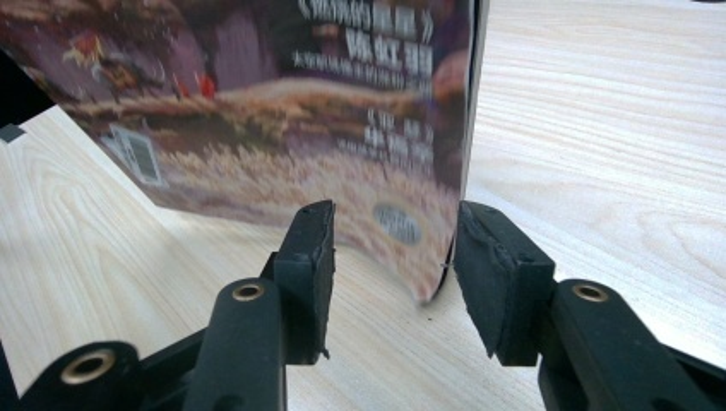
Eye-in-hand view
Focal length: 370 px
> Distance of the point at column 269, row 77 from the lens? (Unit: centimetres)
Its depth is about 13.4 centimeters.
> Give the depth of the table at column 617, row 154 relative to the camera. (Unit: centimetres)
Looks like 20.9 centimeters.
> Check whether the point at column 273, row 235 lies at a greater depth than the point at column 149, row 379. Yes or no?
yes
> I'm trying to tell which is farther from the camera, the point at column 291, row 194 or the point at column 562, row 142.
That would be the point at column 562, row 142.
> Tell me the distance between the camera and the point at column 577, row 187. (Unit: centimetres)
The depth is 20.0 centimeters.
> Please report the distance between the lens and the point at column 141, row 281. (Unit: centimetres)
It's 22.3 centimeters away.
